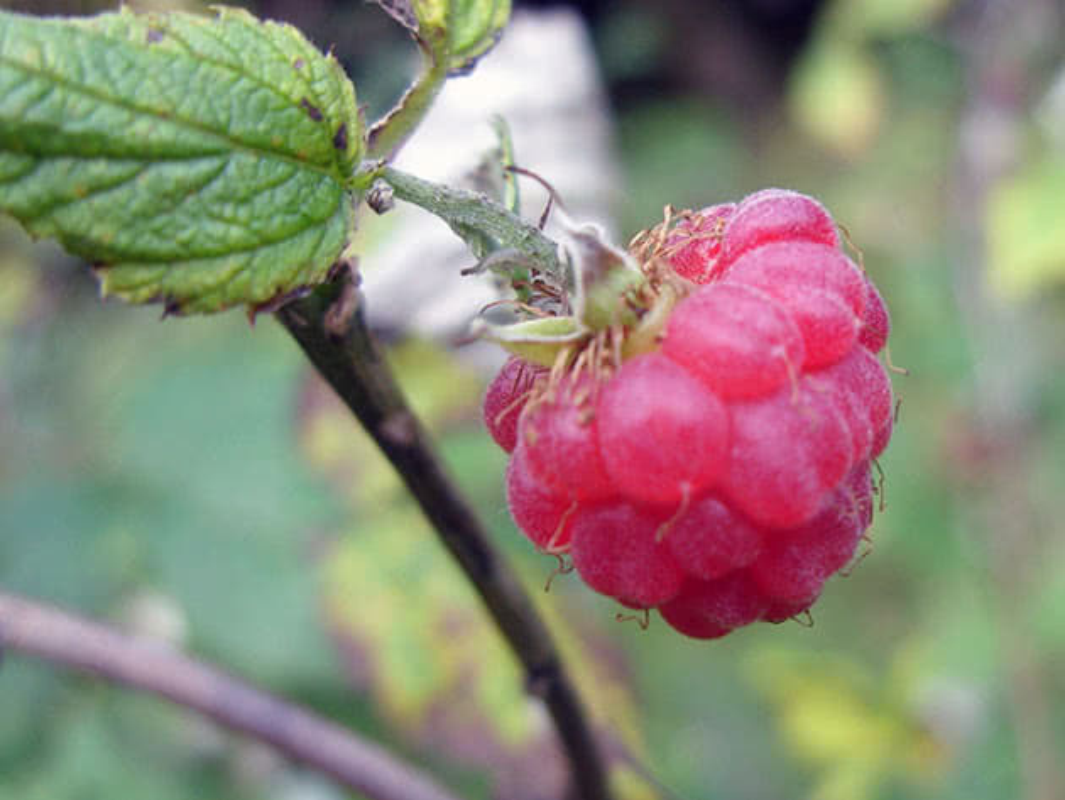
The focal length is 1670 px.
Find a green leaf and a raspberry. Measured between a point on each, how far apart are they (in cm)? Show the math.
Green leaf: pixel (535, 337), depth ≈ 7.0 cm
Raspberry: pixel (709, 420), depth ≈ 6.7 cm
Difference in the image plane ≈ 0.8 cm
Depth difference = 7.0 - 6.7 = 0.3 cm
Distance = √(difference in the image plane² + depth difference²) = √(0.8² + 0.3²) = 0.9 cm
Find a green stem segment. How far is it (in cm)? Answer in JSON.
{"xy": [479, 219], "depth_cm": 6.9}
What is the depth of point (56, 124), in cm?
6.3
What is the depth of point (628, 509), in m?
0.069
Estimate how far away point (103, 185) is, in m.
0.063
